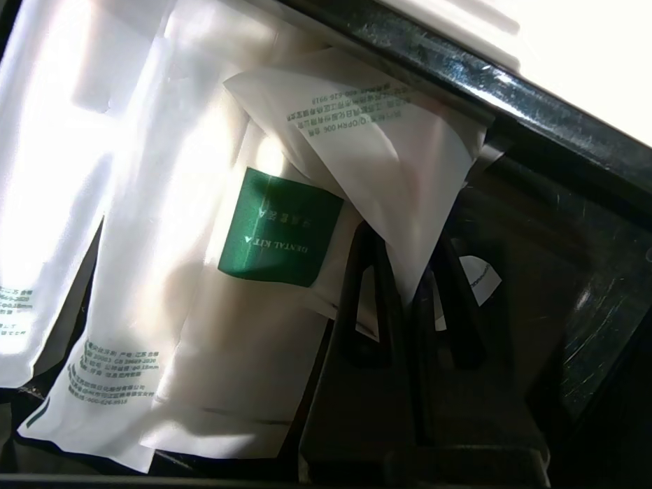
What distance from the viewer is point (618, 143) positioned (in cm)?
7.5

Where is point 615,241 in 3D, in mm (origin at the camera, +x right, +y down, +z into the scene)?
(83, -1, 124)

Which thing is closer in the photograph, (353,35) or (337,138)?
(353,35)

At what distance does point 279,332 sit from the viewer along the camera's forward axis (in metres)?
0.137

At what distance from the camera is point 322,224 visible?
5.08 inches

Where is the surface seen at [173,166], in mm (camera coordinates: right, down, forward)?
(-41, -21, 128)

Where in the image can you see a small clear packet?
(378, 151)

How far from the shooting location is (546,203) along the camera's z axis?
0.412ft

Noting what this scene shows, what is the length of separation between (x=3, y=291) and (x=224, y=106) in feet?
0.258

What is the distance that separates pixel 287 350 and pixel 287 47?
85 millimetres

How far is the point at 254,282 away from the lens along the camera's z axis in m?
0.132

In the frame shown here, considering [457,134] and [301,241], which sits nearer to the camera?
[457,134]

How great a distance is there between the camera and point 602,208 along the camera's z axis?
0.123 m

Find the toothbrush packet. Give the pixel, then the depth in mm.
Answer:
[249, 309], 135 mm

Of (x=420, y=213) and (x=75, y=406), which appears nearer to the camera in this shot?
(x=420, y=213)

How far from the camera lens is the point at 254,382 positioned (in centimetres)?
13.9

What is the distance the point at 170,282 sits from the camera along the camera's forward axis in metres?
0.132

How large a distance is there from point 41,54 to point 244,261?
7.4 cm

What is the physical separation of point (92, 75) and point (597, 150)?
4.88 inches
